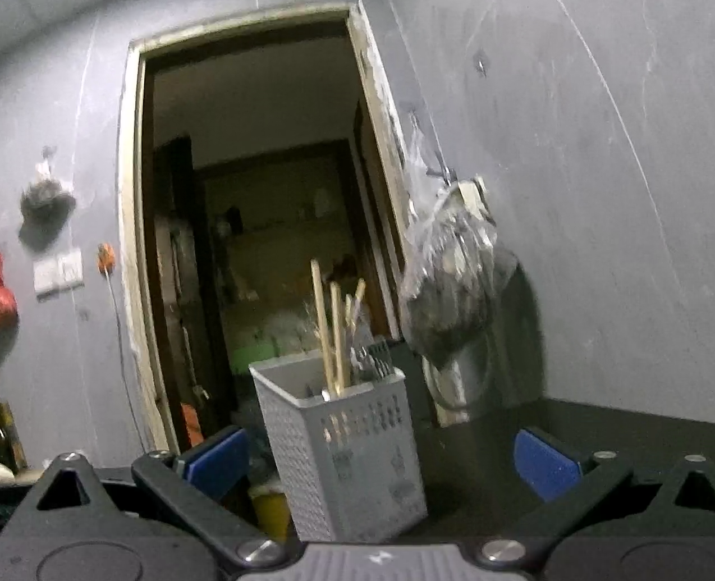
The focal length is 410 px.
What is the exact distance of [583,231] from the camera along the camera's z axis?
22.01 inches

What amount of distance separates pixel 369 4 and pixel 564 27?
0.915 meters

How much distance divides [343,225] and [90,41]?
1643 mm

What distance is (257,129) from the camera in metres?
2.088

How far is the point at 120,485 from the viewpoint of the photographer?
75mm

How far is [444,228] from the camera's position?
0.764m

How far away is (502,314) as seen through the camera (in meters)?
0.887

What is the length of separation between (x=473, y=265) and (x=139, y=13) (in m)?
1.423

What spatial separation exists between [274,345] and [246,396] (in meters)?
0.309

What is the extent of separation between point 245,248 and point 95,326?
1401 millimetres

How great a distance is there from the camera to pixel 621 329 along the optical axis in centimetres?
50.4

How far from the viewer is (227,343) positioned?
7.137 ft

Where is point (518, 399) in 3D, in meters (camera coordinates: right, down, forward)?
(0.361, 0.241, 0.866)

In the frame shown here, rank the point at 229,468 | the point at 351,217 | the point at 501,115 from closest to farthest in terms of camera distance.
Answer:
1. the point at 229,468
2. the point at 501,115
3. the point at 351,217

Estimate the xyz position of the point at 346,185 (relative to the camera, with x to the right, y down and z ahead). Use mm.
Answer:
(-66, -598, 2329)

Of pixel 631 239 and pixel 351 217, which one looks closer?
pixel 631 239

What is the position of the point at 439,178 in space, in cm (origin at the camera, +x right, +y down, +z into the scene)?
(17.9, -25.4, 90.1)

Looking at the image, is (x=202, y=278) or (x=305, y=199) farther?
(x=305, y=199)

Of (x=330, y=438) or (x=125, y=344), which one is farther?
(x=125, y=344)

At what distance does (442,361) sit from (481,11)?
696 mm

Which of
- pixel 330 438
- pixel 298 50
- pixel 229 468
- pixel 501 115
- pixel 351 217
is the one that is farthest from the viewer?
pixel 351 217

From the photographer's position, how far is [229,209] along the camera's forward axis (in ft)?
7.668

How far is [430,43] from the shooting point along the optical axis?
93.9 cm
